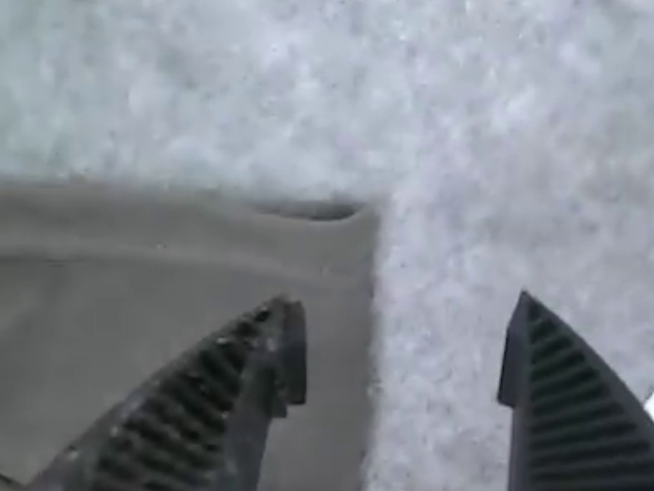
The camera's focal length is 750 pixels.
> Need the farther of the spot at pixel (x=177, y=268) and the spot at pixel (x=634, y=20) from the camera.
spot at pixel (x=177, y=268)
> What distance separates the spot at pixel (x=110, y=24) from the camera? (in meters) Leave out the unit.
0.156
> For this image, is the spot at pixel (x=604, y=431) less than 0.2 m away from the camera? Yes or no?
yes
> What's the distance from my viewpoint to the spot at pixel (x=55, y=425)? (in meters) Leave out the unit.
0.195
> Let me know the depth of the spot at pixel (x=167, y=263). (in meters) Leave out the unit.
0.178
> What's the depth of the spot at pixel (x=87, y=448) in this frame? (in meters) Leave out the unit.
0.095
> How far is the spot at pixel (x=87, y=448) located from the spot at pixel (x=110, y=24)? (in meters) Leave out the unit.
0.094
